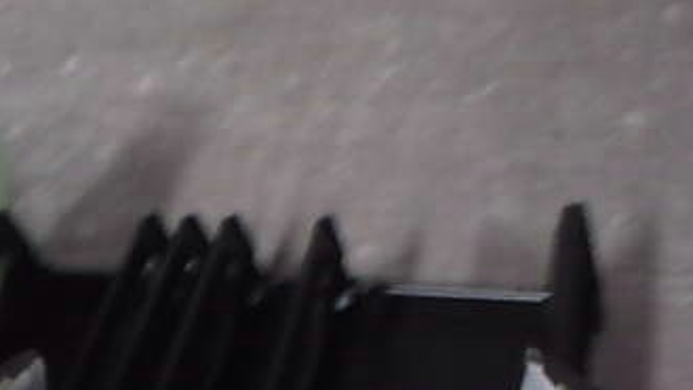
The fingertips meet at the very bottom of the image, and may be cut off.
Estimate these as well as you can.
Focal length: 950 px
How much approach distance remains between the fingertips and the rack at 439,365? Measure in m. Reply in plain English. The forward distance from the fingertips along the gripper's pointing direction to the rack at 439,365 is 0.266 m.
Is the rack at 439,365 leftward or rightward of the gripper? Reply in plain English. Relative to my fingers, the rack at 439,365 is on my right.
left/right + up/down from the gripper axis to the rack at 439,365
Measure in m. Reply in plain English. The in-plane displacement from the gripper axis to the rack at 439,365 amounts to 0.073 m right and 0.162 m down.
